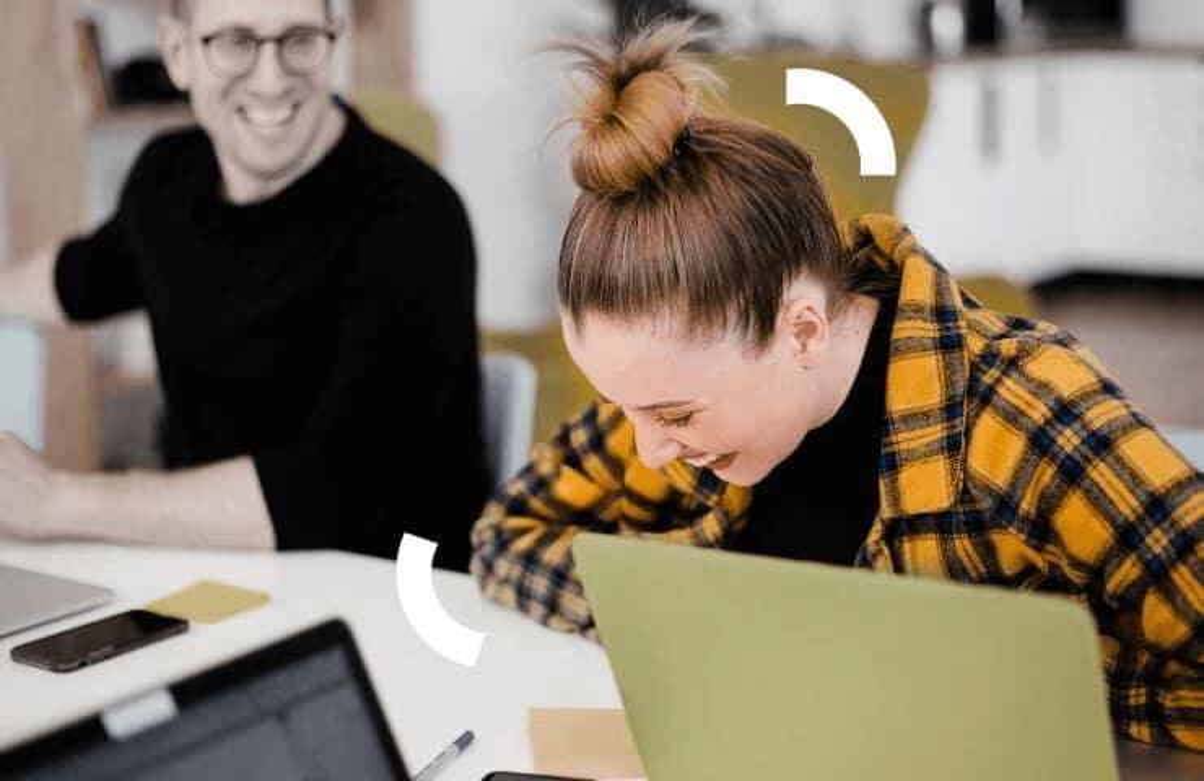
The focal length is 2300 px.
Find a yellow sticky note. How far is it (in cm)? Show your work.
Position in the image: (209, 602)
Opposite edges: (147, 607), (269, 597)
Size in the image = √((269 − 147)² + (607 − 597)²) = 122 px
True size ≈ 9.7 cm
Depth = focal length × true size ÷ size in the image = 2300 × 9.7 ÷ 122 = 182.9 cm
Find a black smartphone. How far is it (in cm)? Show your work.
Position in the image: (98, 640)
Opposite edges: (15, 661), (187, 622)
Size in the image = √((187 − 15)² + (661 − 622)²) = 176 px
True size ≈ 13.3 cm
Depth = focal length × true size ÷ size in the image = 2300 × 13.3 ÷ 176 = 173.8 cm
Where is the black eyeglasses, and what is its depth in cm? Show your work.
Position in the image: (248, 44)
Opposite edges: (205, 52), (332, 47)
Size in the image = √((332 − 205)² + (52 − 47)²) = 127 px
True size ≈ 11.7 cm
Depth = focal length × true size ÷ size in the image = 2300 × 11.7 ÷ 127 = 211.9 cm
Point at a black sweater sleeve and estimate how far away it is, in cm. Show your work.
Position in the image: (386, 391)
Opposite edges: (337, 544), (448, 189)
Size in the image = √((448 − 337)² + (544 − 189)²) = 372 px
True size ≈ 33.7 cm
Depth = focal length × true size ÷ size in the image = 2300 × 33.7 ÷ 372 = 208.4 cm
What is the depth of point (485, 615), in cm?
181.2
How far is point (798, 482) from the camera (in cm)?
172.0
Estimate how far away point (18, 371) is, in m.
2.34
